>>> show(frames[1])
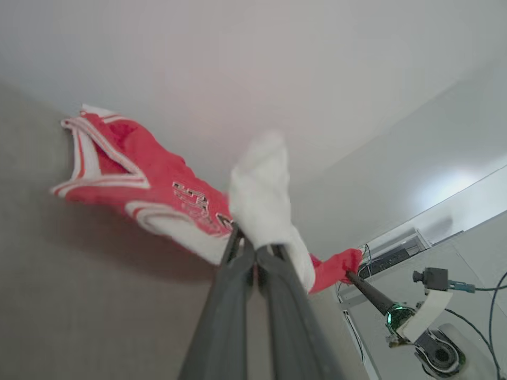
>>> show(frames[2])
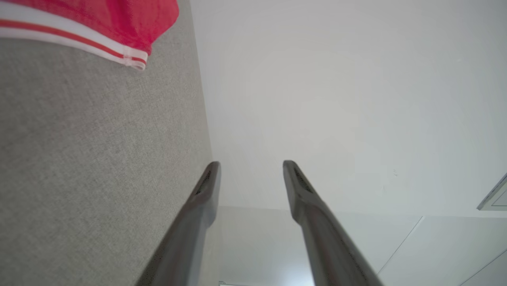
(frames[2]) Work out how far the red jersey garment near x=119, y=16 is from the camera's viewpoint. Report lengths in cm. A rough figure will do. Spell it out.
Fourteen centimetres.
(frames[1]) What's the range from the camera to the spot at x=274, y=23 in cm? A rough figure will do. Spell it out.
Thirty-eight centimetres.
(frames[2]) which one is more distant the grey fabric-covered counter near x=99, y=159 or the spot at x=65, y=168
The grey fabric-covered counter near x=99, y=159.
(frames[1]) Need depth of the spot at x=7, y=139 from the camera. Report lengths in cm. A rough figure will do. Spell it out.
Twenty centimetres.
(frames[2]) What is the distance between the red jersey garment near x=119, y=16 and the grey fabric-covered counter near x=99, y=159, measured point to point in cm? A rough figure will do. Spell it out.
Eleven centimetres.
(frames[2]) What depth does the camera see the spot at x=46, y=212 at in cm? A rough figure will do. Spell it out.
Eleven centimetres.
